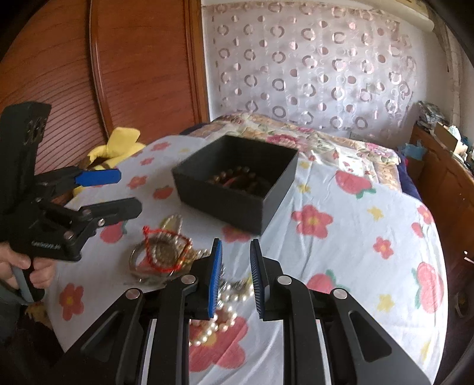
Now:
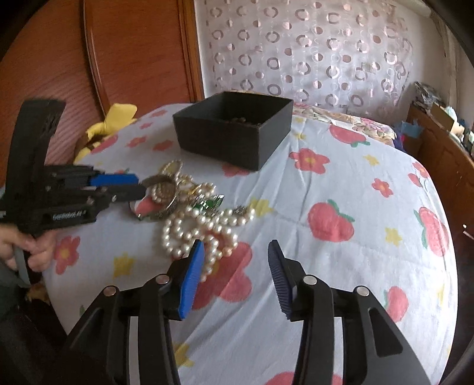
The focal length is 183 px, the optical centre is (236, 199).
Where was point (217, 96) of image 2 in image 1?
[220, 142]
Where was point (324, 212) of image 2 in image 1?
[321, 284]
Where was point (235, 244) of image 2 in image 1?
[231, 323]
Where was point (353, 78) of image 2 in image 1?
[358, 100]
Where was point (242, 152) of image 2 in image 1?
[243, 219]
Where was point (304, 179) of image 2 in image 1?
[305, 247]
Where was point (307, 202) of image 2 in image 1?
[305, 274]
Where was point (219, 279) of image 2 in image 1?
[216, 349]
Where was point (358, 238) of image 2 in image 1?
hidden
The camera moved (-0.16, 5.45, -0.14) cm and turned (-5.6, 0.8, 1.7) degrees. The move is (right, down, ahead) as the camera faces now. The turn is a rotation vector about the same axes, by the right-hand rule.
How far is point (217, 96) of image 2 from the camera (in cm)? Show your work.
Match in image 1: (220, 142)
Lens distortion: too large to triangulate
Depth ≈ 27.4 cm
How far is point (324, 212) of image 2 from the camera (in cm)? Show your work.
Match in image 1: (321, 284)
Lens distortion: too large to triangulate
Depth ≈ 16.4 cm
